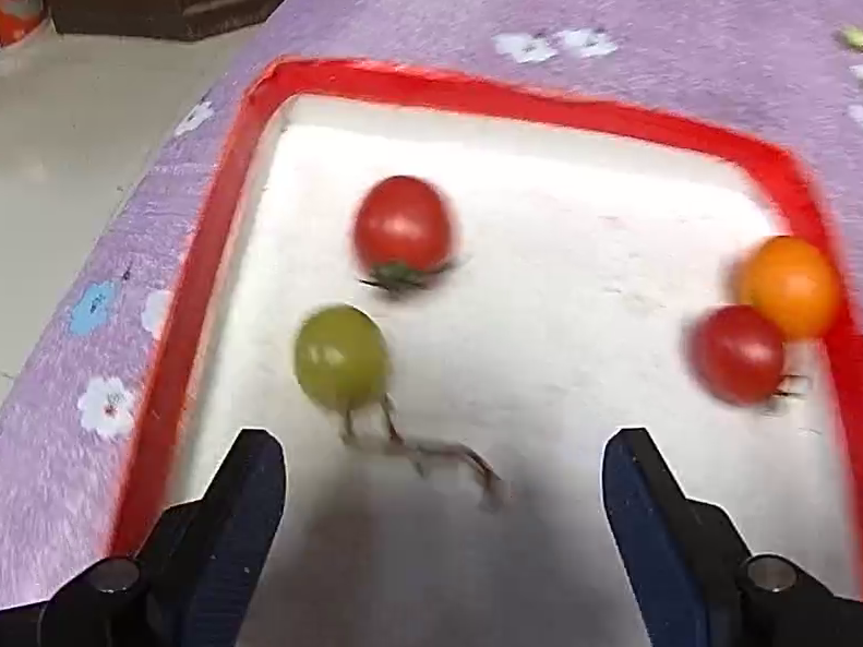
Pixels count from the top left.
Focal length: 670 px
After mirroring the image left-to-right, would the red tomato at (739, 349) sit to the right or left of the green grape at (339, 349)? left
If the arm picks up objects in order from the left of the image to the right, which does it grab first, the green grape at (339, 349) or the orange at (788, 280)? the green grape
